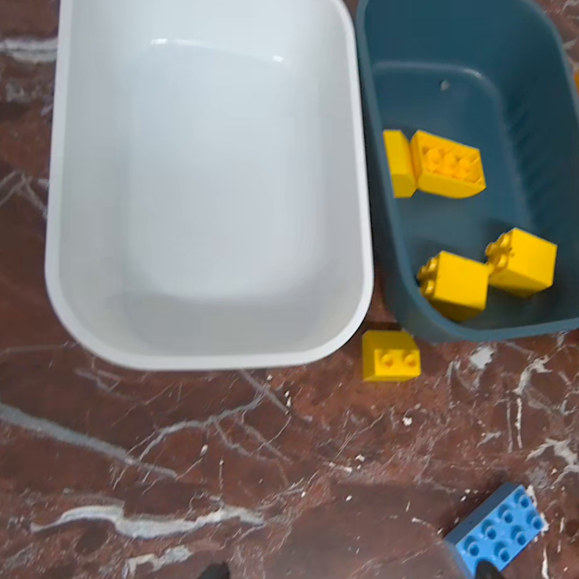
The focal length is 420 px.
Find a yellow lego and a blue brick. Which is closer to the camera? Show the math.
Yellow lego: at (449, 173), depth ≈ 31.7 cm
Blue brick: at (503, 524), depth ≈ 28.2 cm
Compare the depths: 28.2 < 31.7
Closer: blue brick
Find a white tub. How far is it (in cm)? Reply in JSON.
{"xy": [209, 259], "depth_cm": 28.2}
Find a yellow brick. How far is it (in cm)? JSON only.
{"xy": [454, 280], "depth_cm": 29.1}
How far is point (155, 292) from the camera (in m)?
0.269
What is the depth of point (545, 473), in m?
0.322
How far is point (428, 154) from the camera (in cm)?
30.6
